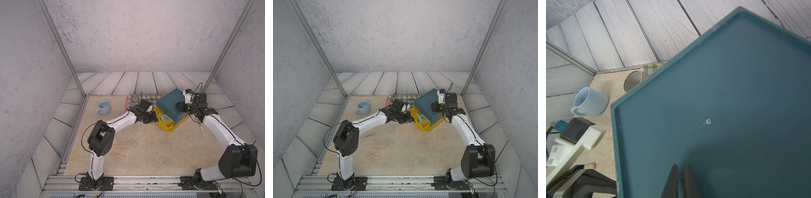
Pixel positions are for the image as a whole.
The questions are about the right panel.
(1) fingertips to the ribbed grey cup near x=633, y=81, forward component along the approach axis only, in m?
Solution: 0.329 meters.
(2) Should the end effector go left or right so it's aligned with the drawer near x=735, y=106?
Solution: Right.
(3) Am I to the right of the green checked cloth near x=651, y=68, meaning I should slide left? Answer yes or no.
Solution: Yes.
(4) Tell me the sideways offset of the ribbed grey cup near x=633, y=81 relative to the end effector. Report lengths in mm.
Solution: 181 millimeters left.
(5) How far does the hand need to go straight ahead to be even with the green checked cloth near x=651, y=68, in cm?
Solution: 39.5 centimeters.
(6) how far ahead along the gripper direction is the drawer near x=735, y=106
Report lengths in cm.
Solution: 2.9 centimeters.
